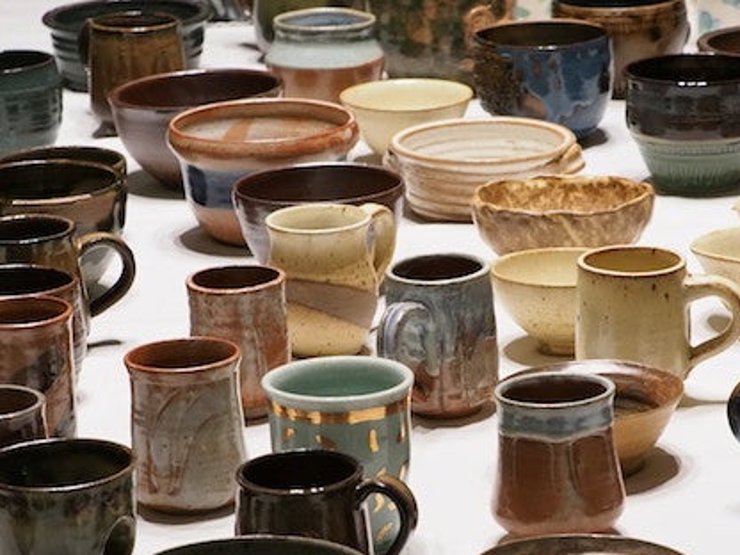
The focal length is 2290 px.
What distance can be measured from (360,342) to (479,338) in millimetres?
190

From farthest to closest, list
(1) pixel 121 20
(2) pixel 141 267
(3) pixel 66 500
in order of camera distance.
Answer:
(1) pixel 121 20
(2) pixel 141 267
(3) pixel 66 500

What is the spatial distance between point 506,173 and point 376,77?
0.49 m

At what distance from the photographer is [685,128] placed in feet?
8.48

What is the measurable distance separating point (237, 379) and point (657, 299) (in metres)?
0.39

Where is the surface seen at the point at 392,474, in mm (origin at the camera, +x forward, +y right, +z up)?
(1752, 17, -150)

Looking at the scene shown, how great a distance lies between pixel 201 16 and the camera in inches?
123

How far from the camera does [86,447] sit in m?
1.68

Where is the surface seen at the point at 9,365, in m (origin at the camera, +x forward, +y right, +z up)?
(1.87, -0.29, -0.07)

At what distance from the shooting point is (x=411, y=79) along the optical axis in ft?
9.73

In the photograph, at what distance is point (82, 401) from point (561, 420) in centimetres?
56

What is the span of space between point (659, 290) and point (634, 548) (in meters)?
0.41

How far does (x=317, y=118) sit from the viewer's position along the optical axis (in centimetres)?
266

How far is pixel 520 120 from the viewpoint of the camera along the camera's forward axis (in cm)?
267

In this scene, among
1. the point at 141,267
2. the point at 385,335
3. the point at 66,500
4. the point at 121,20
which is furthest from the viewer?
the point at 121,20

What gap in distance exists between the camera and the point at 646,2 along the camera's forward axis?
3014 millimetres

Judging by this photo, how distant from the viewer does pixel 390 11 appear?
3.02 m

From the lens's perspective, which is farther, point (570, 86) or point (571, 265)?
point (570, 86)

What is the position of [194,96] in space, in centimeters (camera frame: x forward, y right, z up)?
(282, -21, 22)

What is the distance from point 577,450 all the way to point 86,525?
0.37m

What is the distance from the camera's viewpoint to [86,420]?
6.70 ft

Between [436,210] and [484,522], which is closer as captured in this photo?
[484,522]
